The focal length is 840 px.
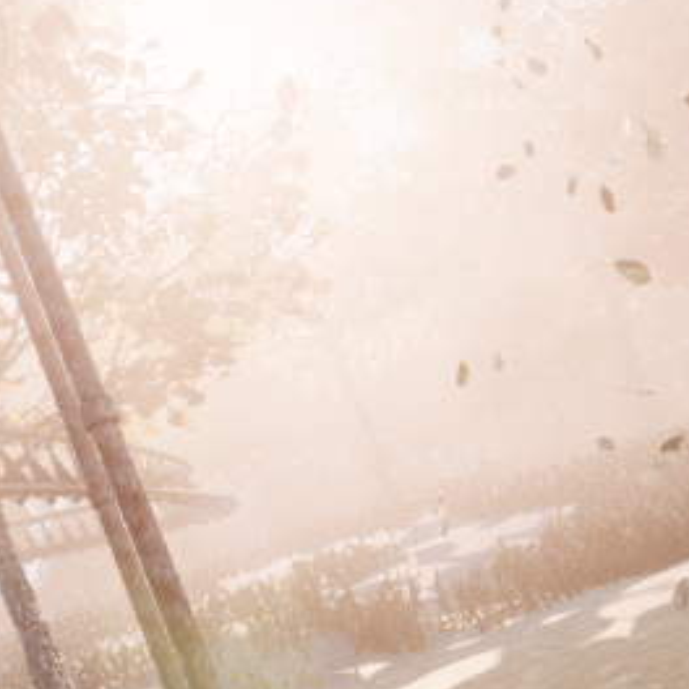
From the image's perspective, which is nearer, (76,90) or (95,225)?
(76,90)

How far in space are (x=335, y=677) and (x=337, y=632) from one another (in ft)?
11.9

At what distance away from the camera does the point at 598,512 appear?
106 ft

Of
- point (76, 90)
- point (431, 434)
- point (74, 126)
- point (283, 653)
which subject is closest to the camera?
point (76, 90)

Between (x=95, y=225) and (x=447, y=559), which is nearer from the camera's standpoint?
(x=95, y=225)

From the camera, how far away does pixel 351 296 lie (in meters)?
46.3

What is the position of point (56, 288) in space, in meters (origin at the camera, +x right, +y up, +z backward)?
(-1.68, 0.32, -4.67)

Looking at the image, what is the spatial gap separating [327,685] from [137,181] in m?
11.9

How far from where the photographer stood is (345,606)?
2193 centimetres

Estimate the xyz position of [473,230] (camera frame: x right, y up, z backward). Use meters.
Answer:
(7.66, 6.94, -54.91)

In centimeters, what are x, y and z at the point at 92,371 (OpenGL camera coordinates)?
(-144, -16, -455)

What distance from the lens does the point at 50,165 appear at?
16.6 meters

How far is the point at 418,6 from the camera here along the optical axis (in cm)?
5769

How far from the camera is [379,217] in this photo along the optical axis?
49.2 meters

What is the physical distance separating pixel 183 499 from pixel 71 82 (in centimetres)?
1530

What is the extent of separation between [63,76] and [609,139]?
134ft

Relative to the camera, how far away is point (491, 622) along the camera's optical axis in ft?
67.8

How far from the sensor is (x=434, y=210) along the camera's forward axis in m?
46.5

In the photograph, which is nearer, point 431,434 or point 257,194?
point 257,194

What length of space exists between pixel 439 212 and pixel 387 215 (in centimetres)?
311

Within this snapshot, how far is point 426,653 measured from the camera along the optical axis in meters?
19.4

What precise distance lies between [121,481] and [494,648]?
14.5 m

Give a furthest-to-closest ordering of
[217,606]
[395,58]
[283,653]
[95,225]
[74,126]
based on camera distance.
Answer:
[395,58] > [217,606] > [283,653] > [95,225] > [74,126]
